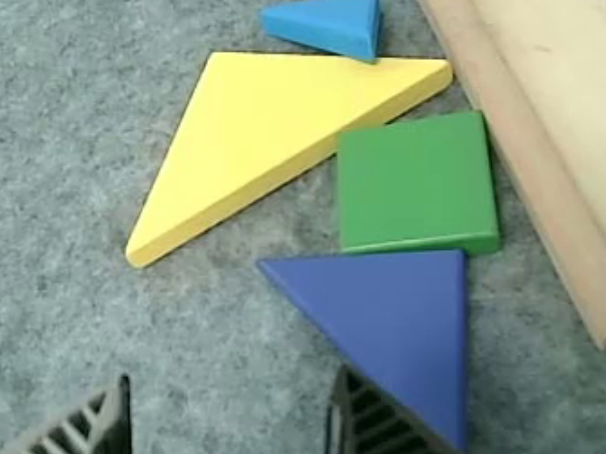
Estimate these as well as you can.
Prompt: Guess how far the dark blue triangle at pixel [394, 325] is from the lens. (in cm) Tell me briefly.
Response: Its depth is about 16.6cm.

Prompt: Guess how far the spot at pixel [464, 348] is from the lens. (in cm) Tell me briefly.
Response: Its depth is about 16.3cm.

Prompt: Guess how far the spot at pixel [413, 143] is from the lens. (in cm) Tell me briefly.
Response: Its depth is about 19.3cm.

Prompt: Guess how far the spot at pixel [504, 186] is from the lens. (in cm) Tell me briefly.
Response: Its depth is about 18.6cm.

Prompt: Guess how far the spot at pixel [119, 116] is from the lens. (in cm) Tell me briefly.
Response: Its depth is about 22.4cm.

Prompt: Guess how far the spot at pixel [87, 110] is from the lens. (in cm) Tell me briefly.
Response: Its depth is about 22.8cm.

Prompt: If I drew a straight line from the spot at pixel [87, 110] to the dark blue triangle at pixel [394, 325], how long would it be (cm)? Tell me briefly.
Response: About 11.4cm.

Prompt: Find the distance between the spot at pixel [338, 334] and the spot at pixel [514, 429]. (in cm) Tell me briefly.
Response: Estimated: 3.8cm.

